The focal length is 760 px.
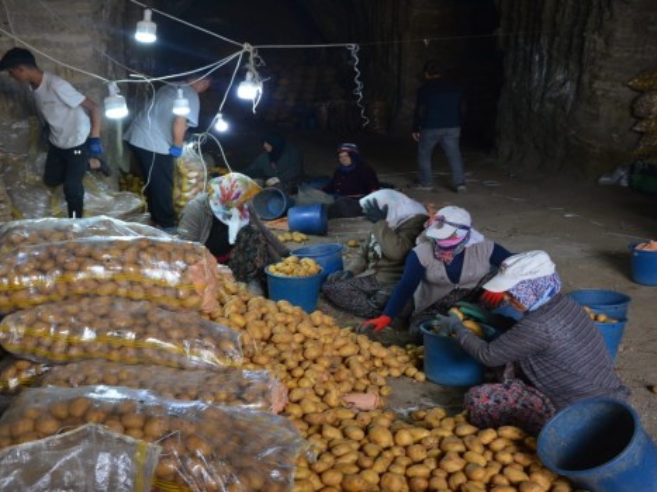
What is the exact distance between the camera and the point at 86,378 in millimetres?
3086

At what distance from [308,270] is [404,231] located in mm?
762

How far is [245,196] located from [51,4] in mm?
2993

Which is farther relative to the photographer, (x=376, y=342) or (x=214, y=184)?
(x=214, y=184)

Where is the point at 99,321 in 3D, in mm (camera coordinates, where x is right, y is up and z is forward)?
(-1028, -337, 3403)

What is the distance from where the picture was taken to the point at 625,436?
311cm

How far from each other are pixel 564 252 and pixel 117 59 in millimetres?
5401

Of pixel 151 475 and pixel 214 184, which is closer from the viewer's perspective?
pixel 151 475

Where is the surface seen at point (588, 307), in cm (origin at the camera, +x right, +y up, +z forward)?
(152, -36, 449)

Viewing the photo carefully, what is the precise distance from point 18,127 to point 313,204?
3073 mm

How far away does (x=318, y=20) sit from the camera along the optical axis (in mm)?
17203

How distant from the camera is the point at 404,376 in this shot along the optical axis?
14.7 ft

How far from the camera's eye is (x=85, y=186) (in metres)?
7.54

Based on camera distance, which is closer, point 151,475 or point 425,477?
point 151,475

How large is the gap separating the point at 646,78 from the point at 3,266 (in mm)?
8008

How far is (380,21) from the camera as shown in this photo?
1438cm

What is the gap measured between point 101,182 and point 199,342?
187 inches

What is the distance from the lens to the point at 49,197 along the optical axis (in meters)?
7.23

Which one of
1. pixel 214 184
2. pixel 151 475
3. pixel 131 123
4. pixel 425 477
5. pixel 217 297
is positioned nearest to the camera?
pixel 151 475

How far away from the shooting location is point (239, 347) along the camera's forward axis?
11.8ft

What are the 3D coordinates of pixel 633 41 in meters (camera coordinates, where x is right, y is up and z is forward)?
(3.66, 2.46, 9.27)

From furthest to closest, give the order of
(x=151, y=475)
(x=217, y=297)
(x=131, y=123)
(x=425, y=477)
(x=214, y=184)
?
(x=131, y=123) → (x=214, y=184) → (x=217, y=297) → (x=425, y=477) → (x=151, y=475)

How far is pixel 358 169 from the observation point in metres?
8.77
